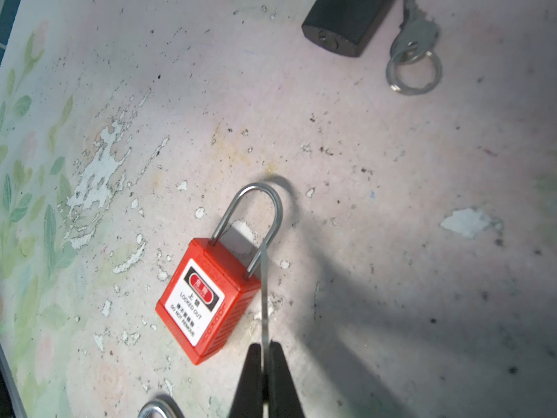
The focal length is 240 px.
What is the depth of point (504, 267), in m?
0.083
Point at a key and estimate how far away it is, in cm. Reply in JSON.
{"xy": [418, 34], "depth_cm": 10.0}
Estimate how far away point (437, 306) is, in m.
0.090
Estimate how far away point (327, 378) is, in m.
0.105
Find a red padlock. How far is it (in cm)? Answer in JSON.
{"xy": [211, 289], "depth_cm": 11.4}
